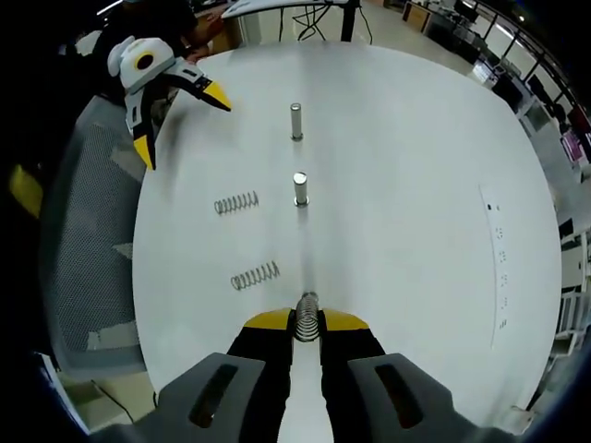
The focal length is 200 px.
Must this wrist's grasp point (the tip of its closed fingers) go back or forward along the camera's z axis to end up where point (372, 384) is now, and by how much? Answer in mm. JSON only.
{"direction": "back", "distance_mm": 83}

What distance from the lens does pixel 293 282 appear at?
203 millimetres

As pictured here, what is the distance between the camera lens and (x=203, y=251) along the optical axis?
0.21m

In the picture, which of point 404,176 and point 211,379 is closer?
point 211,379

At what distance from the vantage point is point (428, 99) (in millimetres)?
282

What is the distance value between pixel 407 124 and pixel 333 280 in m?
0.27

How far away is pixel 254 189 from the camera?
22.9cm

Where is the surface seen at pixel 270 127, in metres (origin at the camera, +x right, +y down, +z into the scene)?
(-0.047, -0.141, 0.253)

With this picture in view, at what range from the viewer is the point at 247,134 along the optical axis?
251 mm

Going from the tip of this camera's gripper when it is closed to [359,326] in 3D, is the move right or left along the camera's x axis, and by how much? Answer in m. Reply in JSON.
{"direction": "right", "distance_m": 0.024}

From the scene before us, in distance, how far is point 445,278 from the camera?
19.9cm

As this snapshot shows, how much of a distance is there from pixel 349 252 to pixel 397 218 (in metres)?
0.07

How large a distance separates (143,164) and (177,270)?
21.2 centimetres

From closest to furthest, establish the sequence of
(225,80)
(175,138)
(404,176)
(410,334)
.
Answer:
(410,334) < (404,176) < (175,138) < (225,80)

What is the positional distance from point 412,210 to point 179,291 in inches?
12.22

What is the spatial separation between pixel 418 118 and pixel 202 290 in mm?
424

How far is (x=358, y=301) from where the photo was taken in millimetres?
197

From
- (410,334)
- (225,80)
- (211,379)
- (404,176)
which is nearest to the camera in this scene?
(211,379)

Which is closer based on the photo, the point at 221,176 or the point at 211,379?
the point at 211,379

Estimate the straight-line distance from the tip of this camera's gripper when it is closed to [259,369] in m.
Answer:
0.08

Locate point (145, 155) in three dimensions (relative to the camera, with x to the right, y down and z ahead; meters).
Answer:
(-0.193, -0.086, 0.170)

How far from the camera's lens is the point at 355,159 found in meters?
0.24

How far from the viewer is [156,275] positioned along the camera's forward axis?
0.663ft

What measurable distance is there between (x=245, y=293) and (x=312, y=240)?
0.314 feet

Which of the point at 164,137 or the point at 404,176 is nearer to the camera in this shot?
the point at 404,176

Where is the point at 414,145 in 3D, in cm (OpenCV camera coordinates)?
(17.1, -12.4, 24.8)

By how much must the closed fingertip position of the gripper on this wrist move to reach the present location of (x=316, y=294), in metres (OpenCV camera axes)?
(0.010, 0.011, 0.071)
